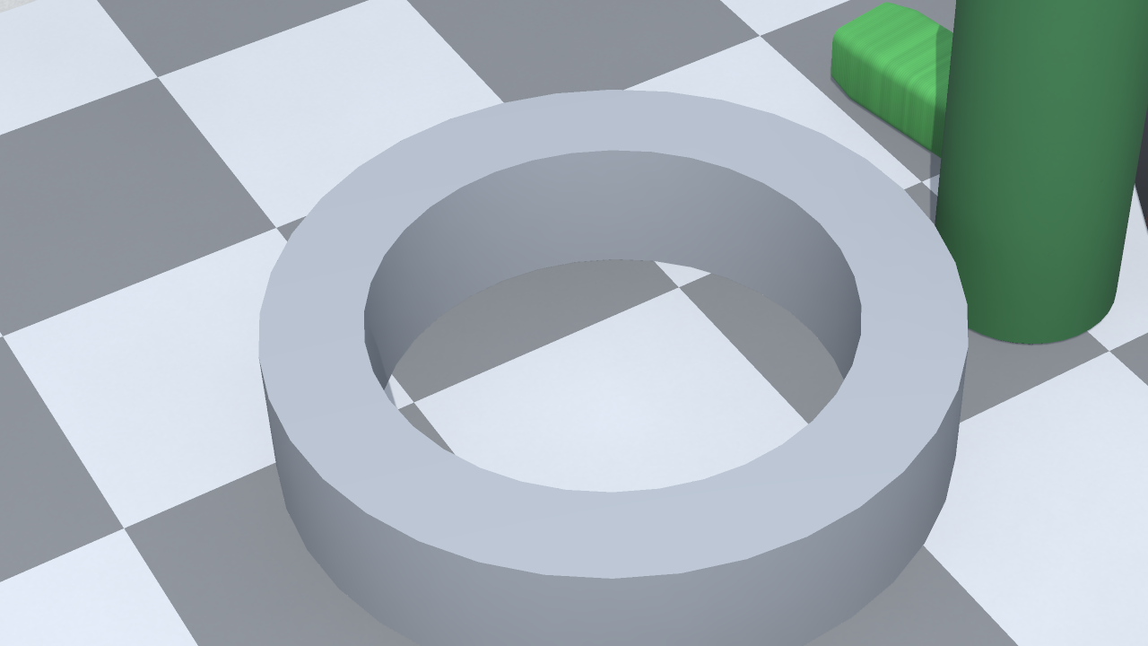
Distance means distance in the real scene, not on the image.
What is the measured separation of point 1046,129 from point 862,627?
0.262ft

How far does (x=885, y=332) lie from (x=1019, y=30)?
4.9 cm

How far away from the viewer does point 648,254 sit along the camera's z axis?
0.42 metres

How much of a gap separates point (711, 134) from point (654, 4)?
7.4 centimetres

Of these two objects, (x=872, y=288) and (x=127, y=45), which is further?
(x=127, y=45)

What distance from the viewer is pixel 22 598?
37.1cm

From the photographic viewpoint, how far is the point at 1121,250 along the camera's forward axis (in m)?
0.40

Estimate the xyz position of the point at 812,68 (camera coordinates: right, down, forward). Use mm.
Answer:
(44, -47, 460)

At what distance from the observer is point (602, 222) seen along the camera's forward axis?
0.42 m

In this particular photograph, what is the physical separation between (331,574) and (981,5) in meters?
0.13

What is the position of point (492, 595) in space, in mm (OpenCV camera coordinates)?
(-11, 38, 346)

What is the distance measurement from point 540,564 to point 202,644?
56 mm

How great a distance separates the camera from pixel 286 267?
387 millimetres

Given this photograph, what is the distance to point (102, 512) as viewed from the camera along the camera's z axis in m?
0.38

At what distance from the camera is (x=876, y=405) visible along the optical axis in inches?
14.25

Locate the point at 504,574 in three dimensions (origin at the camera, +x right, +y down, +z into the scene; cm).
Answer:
(-1.0, 3.5, 34.3)

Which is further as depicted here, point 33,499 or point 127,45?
point 127,45

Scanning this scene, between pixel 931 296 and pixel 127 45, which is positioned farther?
pixel 127 45

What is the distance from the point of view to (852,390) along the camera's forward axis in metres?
0.36

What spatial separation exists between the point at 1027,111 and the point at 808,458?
0.06 meters

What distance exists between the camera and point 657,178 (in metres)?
0.41
